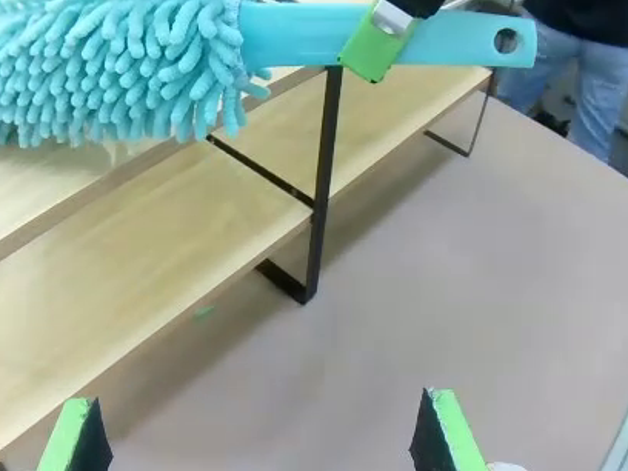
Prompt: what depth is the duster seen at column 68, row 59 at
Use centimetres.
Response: 29.2

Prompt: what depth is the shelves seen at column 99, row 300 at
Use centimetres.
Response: 50.2

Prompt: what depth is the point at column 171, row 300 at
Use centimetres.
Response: 51.1

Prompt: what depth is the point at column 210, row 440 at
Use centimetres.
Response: 57.7

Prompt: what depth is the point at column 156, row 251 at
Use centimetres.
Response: 55.8

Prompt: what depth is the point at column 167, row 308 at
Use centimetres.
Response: 50.5

